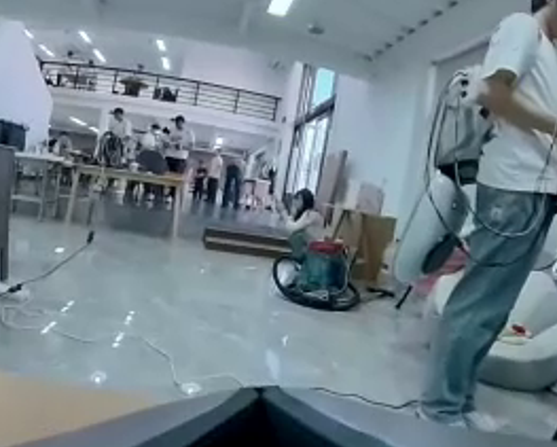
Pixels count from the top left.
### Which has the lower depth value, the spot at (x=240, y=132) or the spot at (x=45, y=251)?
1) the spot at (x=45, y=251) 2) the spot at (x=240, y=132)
1) the spot at (x=45, y=251)

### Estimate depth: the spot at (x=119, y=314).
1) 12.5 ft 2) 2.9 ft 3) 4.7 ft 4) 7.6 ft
3) 4.7 ft

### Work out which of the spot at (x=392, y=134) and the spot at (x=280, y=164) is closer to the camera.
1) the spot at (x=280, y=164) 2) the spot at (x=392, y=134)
2) the spot at (x=392, y=134)

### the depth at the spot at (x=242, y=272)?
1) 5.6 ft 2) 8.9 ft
2) 8.9 ft

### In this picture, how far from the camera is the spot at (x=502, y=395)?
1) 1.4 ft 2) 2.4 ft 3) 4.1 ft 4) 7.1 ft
3) 4.1 ft

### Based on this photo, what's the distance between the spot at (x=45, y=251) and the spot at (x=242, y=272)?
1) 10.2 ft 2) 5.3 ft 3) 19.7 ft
2) 5.3 ft

